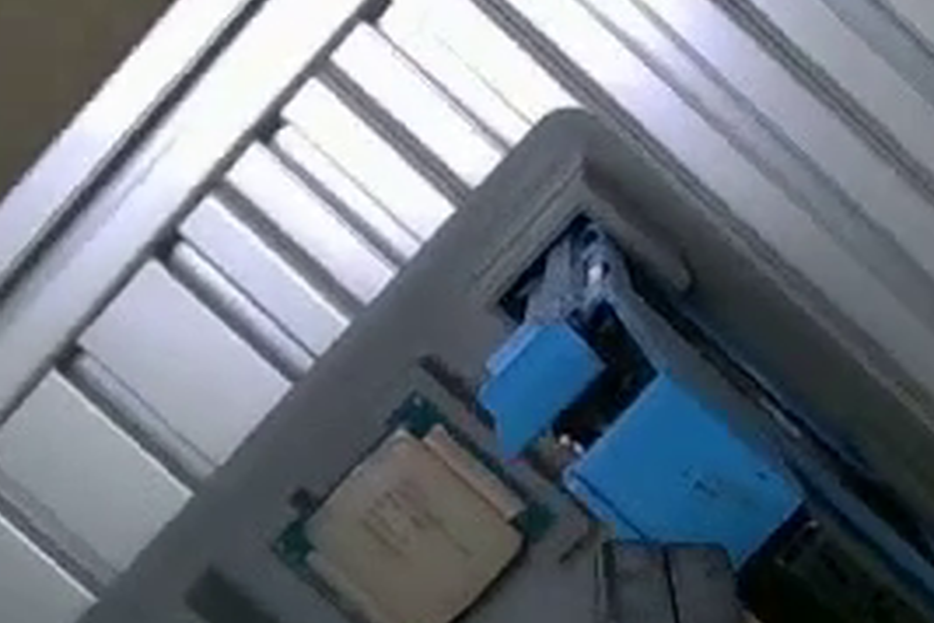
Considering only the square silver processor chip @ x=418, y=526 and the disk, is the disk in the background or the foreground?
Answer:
the foreground
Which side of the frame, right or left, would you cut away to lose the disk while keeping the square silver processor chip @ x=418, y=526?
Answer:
right
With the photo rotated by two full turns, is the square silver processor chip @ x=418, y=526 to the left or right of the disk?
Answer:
left
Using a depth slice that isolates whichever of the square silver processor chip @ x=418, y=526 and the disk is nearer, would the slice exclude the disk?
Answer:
no
